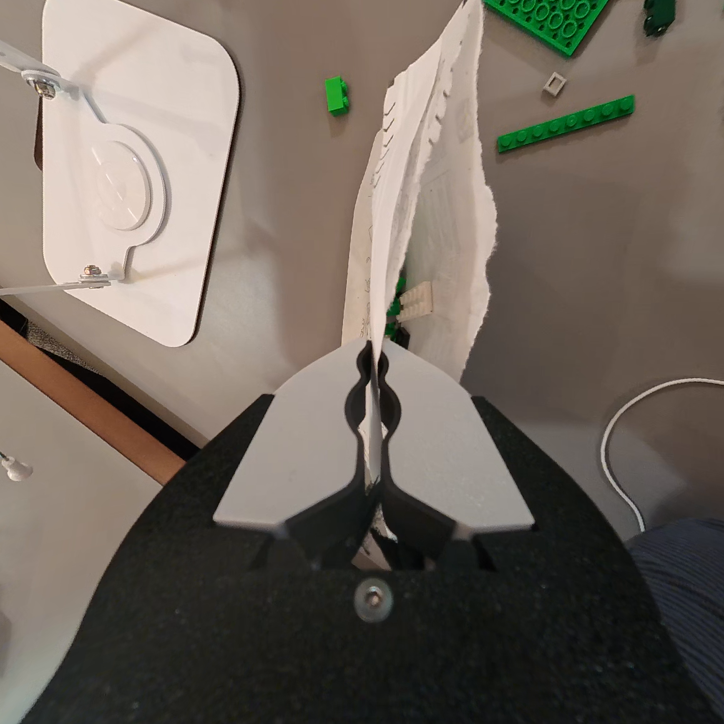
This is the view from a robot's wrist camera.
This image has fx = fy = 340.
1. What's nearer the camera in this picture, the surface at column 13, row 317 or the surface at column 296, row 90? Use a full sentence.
In this photo, of the surface at column 13, row 317 and the surface at column 296, row 90, the one closer to the camera is the surface at column 296, row 90.
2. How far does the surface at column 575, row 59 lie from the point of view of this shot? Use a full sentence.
The depth of the surface at column 575, row 59 is 173 mm.
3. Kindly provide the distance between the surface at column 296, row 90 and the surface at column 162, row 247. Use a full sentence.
The distance separating the surface at column 296, row 90 and the surface at column 162, row 247 is roughly 157 mm.
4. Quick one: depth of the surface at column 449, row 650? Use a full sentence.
Measured from the camera, the surface at column 449, row 650 is 44 mm away.
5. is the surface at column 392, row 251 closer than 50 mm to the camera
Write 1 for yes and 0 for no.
0
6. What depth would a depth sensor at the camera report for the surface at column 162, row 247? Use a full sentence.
From the lens, the surface at column 162, row 247 is about 279 mm away.
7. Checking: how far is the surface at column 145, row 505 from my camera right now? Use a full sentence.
The camera's distance to the surface at column 145, row 505 comes out to 312 mm.
